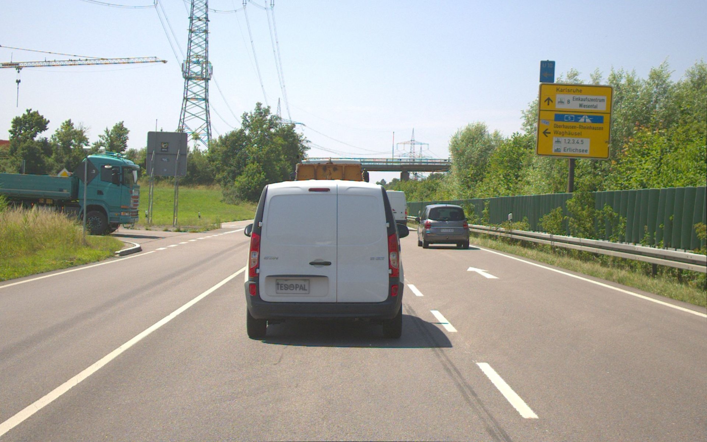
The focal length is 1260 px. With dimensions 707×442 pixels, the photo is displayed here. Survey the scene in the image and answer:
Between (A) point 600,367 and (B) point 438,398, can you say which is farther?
(A) point 600,367

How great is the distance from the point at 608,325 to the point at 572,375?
5.07 metres

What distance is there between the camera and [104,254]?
34.1 m

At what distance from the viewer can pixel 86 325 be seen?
616 inches

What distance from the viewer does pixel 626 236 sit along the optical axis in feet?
97.9

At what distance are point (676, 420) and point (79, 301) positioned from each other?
40.0 ft

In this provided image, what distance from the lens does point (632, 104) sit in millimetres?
43345

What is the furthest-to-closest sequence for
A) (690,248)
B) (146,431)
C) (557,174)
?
(557,174)
(690,248)
(146,431)

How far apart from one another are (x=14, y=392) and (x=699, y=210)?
1664 centimetres

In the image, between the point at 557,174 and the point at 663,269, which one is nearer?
the point at 663,269

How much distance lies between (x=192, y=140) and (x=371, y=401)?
64.2m

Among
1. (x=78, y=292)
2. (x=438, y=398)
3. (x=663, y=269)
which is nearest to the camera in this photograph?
(x=438, y=398)

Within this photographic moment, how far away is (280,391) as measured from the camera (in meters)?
10.3

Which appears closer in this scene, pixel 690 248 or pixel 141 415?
pixel 141 415

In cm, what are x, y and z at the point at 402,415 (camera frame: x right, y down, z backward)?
(38, 146, -931)

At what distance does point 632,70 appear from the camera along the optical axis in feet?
144

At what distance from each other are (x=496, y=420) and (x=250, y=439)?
1876 millimetres

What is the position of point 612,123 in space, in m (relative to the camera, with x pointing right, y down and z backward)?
(8.89, -3.13, -42.97)

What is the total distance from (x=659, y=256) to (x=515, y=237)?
2222cm

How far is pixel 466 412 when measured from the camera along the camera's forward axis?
9.34 metres

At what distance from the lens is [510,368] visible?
1185cm

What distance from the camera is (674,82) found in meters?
42.6

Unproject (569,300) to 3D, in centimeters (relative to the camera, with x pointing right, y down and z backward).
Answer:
(360, 137, -2078)
